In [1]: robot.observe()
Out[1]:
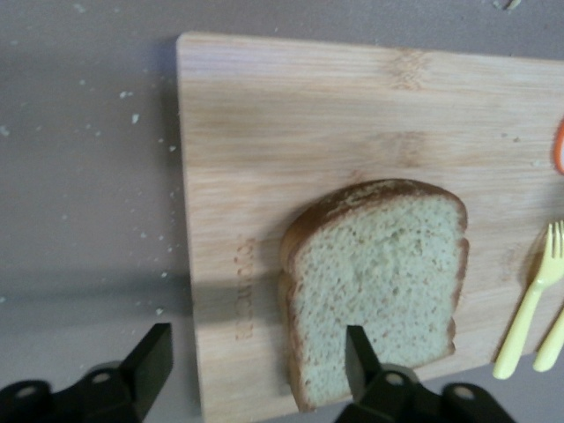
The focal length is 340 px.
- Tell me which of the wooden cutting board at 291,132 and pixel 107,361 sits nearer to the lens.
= wooden cutting board at 291,132
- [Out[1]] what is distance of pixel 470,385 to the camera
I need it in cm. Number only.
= 10.1
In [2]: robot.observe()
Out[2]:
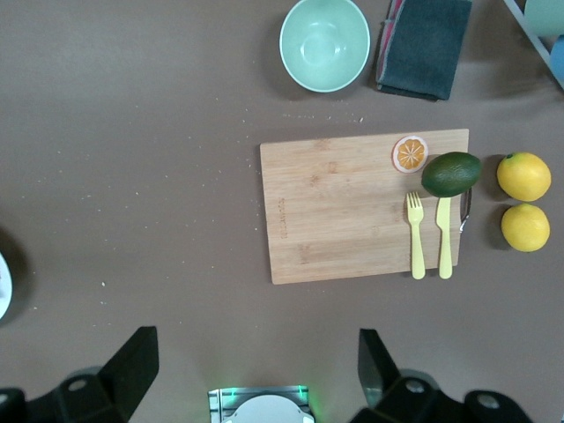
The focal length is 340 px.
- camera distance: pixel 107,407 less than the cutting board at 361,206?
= Yes.
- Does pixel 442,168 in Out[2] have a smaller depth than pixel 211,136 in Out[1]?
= No.
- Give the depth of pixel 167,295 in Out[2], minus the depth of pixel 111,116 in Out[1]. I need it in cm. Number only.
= 45.4
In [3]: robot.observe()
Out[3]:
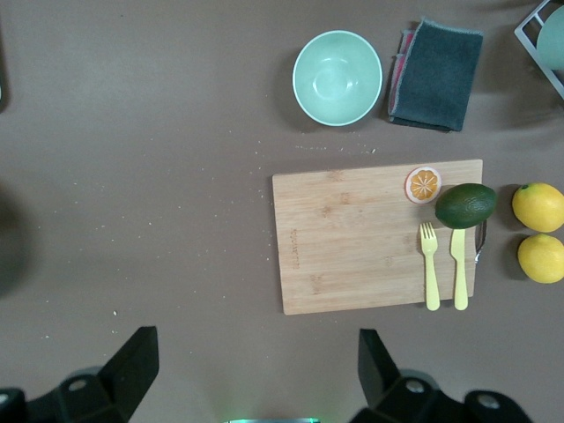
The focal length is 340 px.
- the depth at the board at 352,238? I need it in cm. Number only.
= 54.7
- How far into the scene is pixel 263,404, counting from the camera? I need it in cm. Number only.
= 63.6
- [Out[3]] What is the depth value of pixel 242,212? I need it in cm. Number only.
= 54.3
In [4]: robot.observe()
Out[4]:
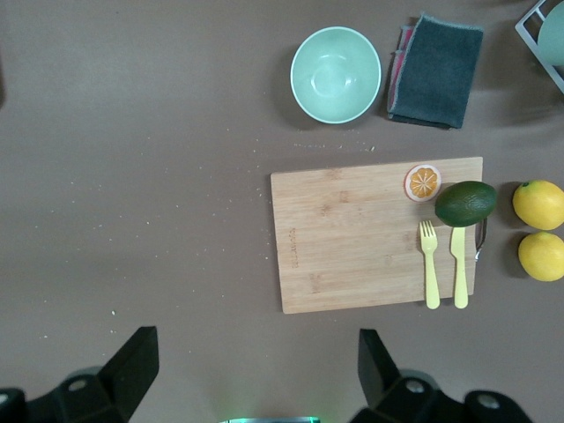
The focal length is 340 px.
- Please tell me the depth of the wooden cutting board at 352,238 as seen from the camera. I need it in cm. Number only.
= 54.4
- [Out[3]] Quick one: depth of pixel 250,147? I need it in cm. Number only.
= 51.9
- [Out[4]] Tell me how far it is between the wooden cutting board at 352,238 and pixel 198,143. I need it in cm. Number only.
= 28.0
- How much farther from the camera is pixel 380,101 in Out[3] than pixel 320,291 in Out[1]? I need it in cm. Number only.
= 33.4
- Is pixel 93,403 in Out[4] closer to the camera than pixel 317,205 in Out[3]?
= Yes.
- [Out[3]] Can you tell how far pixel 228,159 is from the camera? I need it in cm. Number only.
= 52.2
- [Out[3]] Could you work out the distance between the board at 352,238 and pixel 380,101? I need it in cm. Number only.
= 21.4
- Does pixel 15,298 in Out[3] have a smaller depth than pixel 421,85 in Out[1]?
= No.
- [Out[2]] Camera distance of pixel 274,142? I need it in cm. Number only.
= 52.7
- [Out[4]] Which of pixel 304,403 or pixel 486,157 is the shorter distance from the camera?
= pixel 486,157
